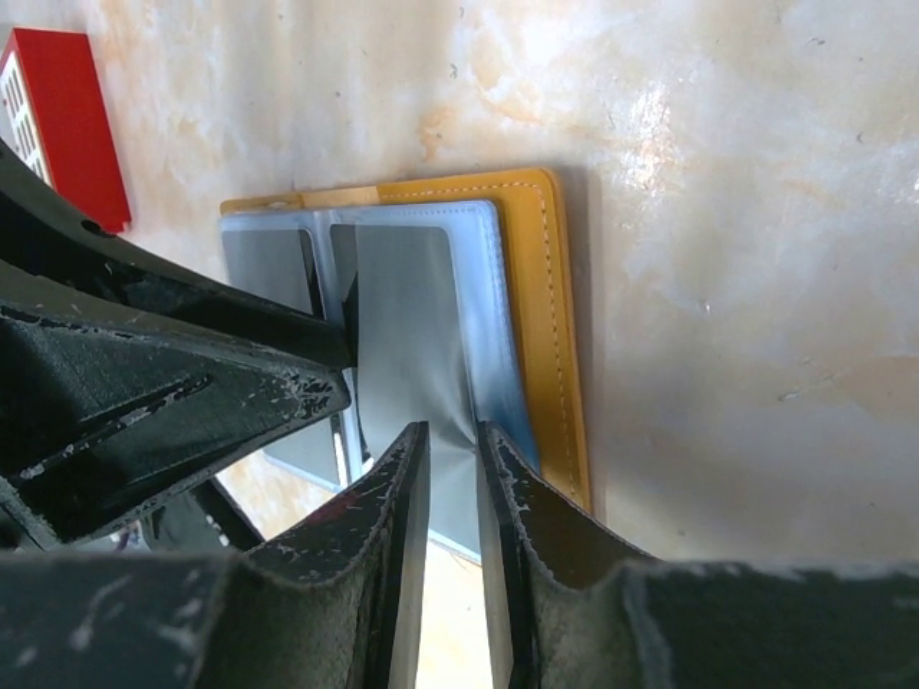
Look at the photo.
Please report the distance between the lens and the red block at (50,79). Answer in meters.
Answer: 0.306 meters.
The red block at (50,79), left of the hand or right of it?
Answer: Left.
